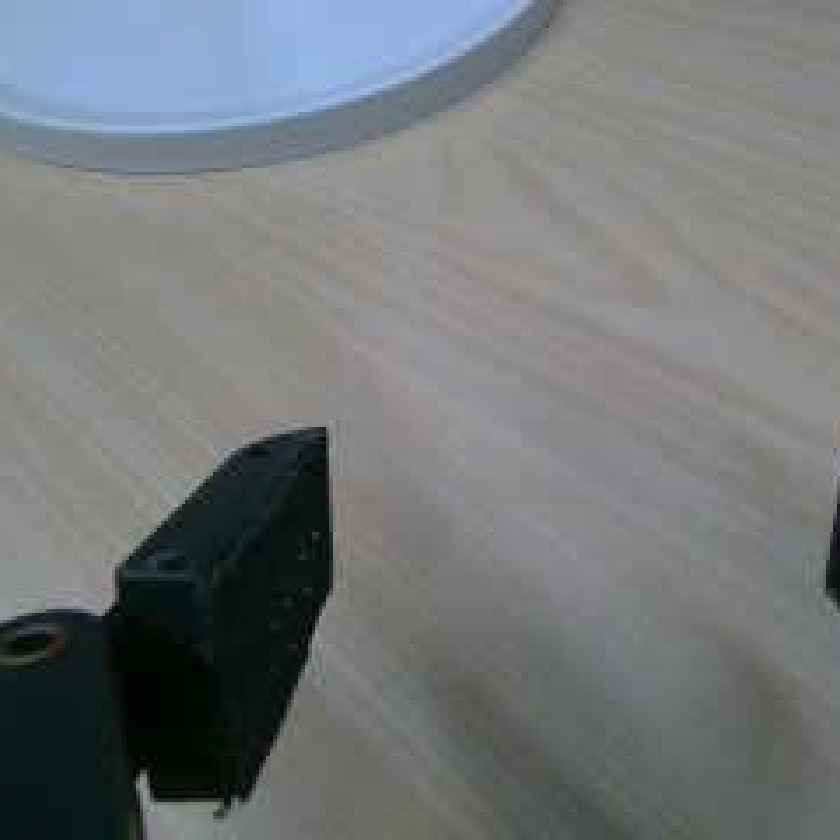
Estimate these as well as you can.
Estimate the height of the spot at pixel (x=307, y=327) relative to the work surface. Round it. The spot at pixel (x=307, y=327) is 0.00 metres above the work surface.
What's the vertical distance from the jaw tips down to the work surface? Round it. The tool tip's height over the work surface is 0.03 metres.
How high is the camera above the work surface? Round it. The lens's height over the work surface is 0.12 metres.
